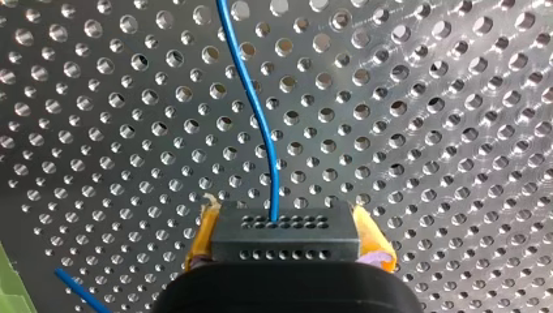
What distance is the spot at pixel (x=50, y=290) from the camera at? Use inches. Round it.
12 inches

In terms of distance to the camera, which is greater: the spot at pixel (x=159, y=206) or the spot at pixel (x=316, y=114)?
the spot at pixel (x=159, y=206)

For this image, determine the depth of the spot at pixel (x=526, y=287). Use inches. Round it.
11 inches

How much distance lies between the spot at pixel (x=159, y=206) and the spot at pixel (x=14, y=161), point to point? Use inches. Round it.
4 inches

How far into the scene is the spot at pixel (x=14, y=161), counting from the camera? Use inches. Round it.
10 inches

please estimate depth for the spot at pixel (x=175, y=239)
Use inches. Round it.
11 inches

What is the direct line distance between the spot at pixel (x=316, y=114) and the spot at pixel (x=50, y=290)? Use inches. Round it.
10 inches

